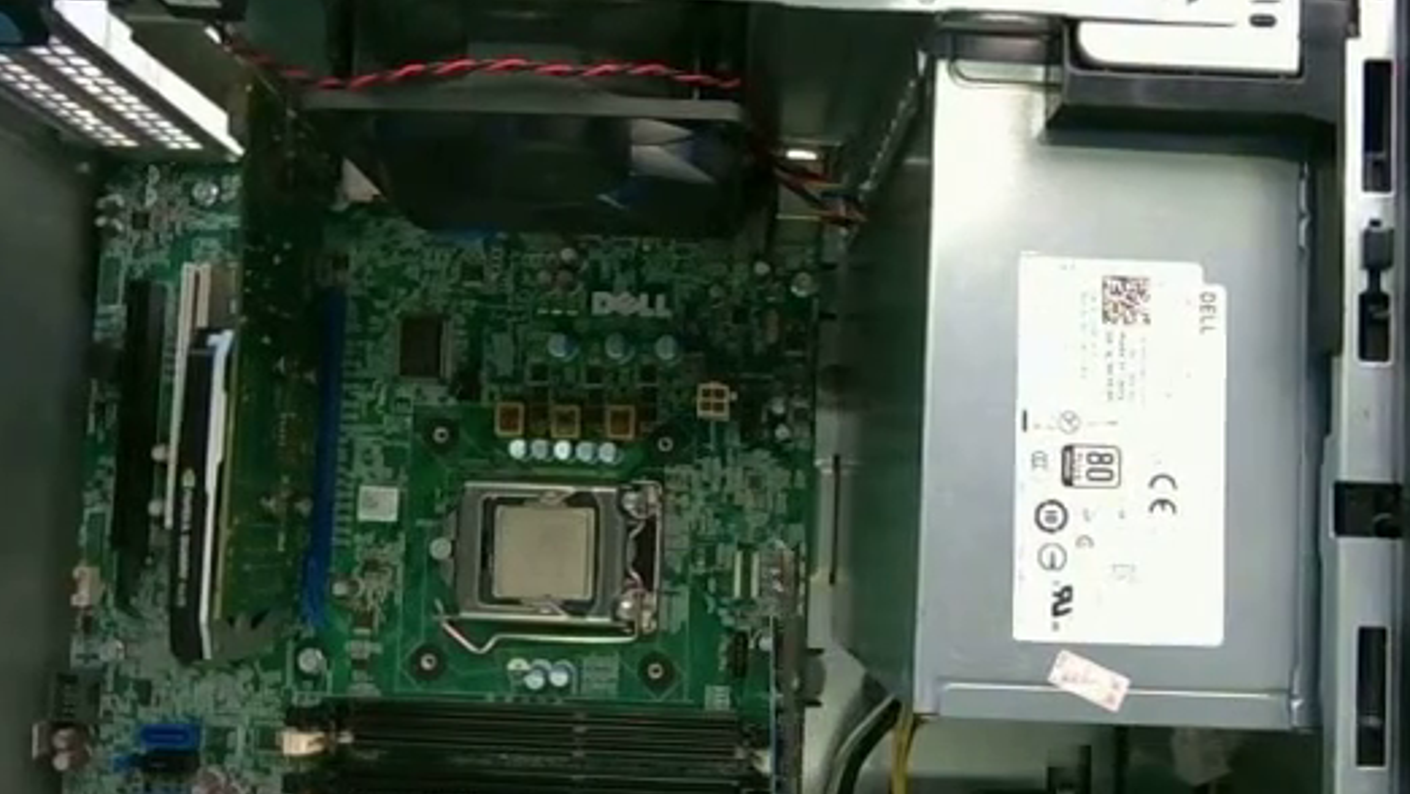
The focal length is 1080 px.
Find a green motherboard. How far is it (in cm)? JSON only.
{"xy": [517, 490], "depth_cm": 35.2}
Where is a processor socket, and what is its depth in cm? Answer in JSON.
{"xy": [546, 552], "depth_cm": 34.9}
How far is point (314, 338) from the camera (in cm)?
33.5
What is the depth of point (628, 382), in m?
0.36
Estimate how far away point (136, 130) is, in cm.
33.4
